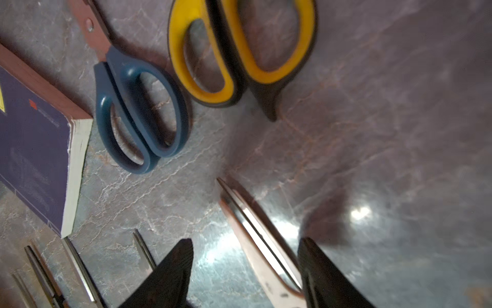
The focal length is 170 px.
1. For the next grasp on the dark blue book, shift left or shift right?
It's left for the dark blue book.
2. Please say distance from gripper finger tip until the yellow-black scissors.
About 0.086 metres straight-line.
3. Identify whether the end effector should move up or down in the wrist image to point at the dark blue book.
Go up.
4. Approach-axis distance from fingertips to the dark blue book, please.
About 0.063 metres, forward only.
